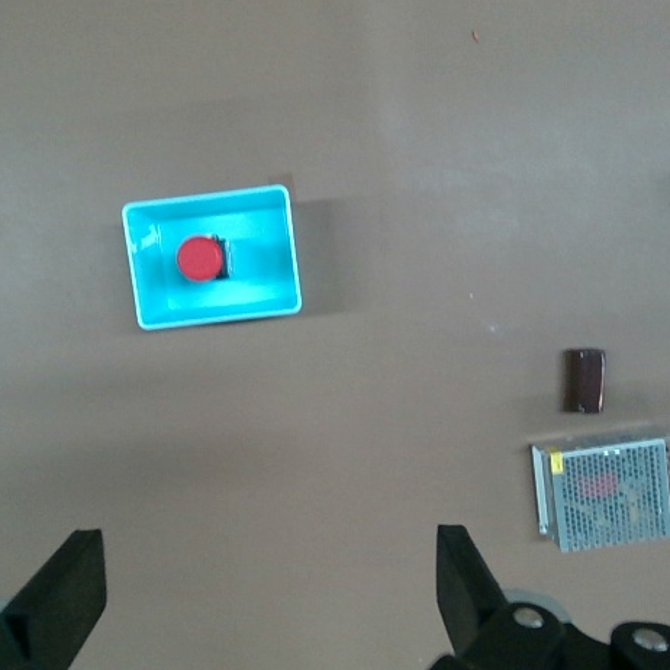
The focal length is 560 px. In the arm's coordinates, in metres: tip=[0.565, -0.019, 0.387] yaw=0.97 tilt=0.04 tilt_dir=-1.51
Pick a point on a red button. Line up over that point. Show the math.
Red button: at (199, 257)
Spot straight below the gripper: (313, 344)
Gap right in the image ≈ -0.092 m
Gap up in the image ≈ 0.087 m
Image right, in the arm's axes = (cos(yaw), sin(yaw)) = (cos(0.97), sin(0.97)) = (0.565, 0.825)
Image up, in the arm's axes = (-sin(yaw), cos(yaw)) = (-0.825, 0.565)
Move = gap right × image right + gap up × image up = -0.092 × (0.565, 0.825) + 0.087 × (-0.825, 0.565) = (-0.124, -0.027) m
Goal = tip + move = (0.565, -0.019) + (-0.124, -0.027) = (0.441, -0.046) m
Distance to move = √((-0.124)² + (-0.027)²) = 0.127 m
Lined up before the move (within 0.02 m)? 0.127 ≥ 0.02, so no
